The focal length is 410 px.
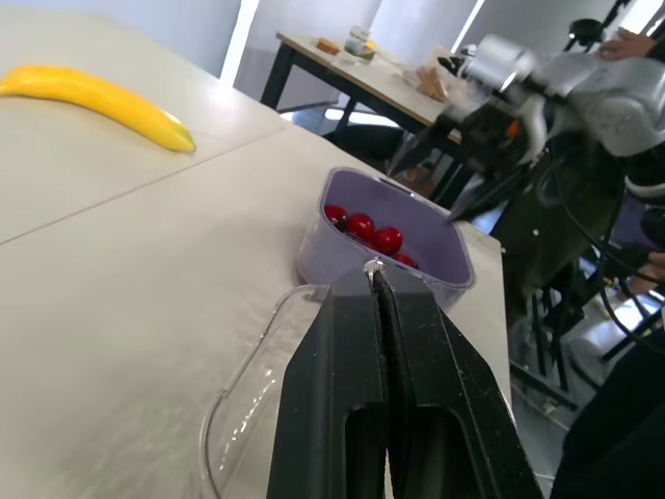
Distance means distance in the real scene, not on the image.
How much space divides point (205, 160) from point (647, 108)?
1.331 ft

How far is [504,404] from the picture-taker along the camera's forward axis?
0.199 feet

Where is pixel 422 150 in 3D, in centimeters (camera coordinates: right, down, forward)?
(8.9, -9.8, 40.8)

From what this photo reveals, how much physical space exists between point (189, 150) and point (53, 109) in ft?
0.433

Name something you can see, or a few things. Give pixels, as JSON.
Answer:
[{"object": "colander", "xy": [436, 234]}]

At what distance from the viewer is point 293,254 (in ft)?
1.267

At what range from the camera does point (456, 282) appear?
34.1cm

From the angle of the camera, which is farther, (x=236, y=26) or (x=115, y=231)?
(x=236, y=26)

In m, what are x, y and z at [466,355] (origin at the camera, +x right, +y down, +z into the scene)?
(0.021, 0.017, 0.065)

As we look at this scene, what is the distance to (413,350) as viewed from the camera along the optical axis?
0.208 feet

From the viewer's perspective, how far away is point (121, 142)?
409 mm

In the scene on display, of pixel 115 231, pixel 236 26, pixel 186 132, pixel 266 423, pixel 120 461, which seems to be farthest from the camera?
pixel 236 26

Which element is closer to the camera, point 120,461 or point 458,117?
point 120,461

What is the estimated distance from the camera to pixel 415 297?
0.074 m

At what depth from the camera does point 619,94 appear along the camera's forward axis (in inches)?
11.57

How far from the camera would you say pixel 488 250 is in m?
0.628

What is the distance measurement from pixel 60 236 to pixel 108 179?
0.298ft

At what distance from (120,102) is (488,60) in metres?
0.364
